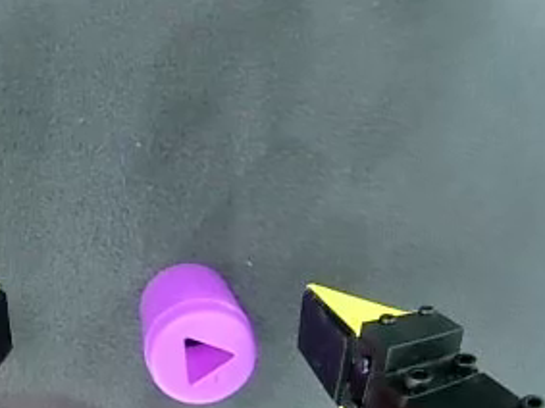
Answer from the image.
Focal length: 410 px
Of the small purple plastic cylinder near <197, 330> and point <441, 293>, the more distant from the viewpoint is point <441, 293>.
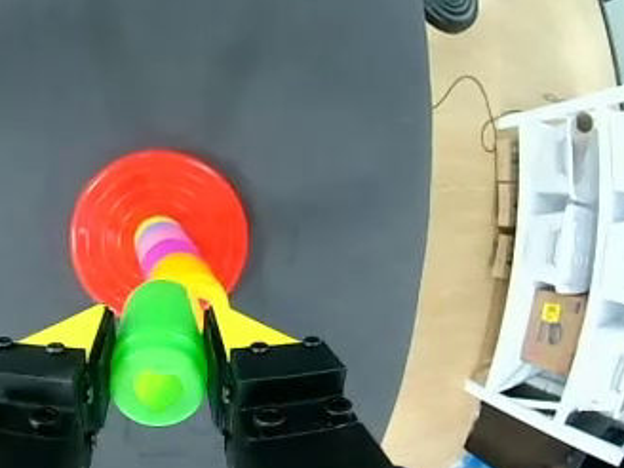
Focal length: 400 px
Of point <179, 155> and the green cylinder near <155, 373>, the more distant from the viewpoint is point <179, 155>.
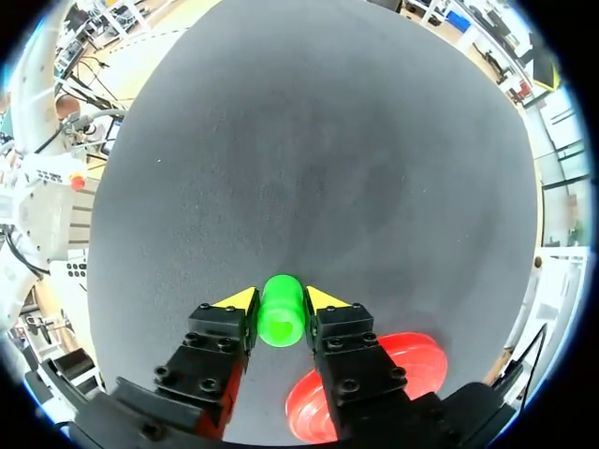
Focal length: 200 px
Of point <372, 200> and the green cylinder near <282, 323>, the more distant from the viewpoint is point <372, 200>.
